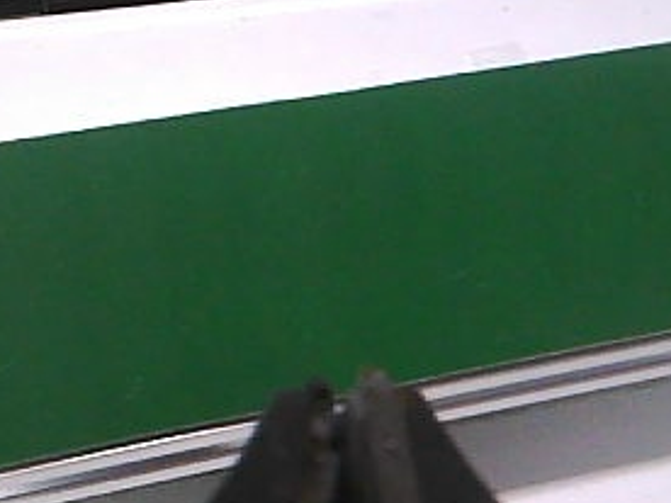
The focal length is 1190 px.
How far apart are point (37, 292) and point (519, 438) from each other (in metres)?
0.182

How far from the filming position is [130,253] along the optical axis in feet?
1.349

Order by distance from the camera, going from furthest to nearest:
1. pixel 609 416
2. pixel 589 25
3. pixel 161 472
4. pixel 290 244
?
pixel 589 25
pixel 609 416
pixel 290 244
pixel 161 472

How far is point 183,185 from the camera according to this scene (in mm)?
437

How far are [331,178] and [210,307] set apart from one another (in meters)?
0.076

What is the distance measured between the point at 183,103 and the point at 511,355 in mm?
261

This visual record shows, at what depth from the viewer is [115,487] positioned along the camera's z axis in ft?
1.190

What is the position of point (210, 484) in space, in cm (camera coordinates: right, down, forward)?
(-4.4, 8.2, 42.6)

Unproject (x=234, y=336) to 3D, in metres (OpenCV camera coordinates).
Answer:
(-0.032, 0.027, 0.386)

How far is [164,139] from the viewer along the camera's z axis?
1.489 feet

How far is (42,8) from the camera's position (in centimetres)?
63.2

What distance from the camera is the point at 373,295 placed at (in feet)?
1.308

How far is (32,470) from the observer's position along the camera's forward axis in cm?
35.1

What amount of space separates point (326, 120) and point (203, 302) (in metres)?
0.105

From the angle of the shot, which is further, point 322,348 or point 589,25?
point 589,25

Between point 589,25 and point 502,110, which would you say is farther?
point 589,25

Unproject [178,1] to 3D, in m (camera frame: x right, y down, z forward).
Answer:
(-0.087, -0.139, 0.655)

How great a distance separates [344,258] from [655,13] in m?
0.318

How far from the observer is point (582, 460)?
1.438 feet

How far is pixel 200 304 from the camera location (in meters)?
0.395

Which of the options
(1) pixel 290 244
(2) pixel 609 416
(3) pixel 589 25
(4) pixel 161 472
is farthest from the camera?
(3) pixel 589 25

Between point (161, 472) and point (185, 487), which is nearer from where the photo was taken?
point (161, 472)

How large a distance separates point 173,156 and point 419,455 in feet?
1.164
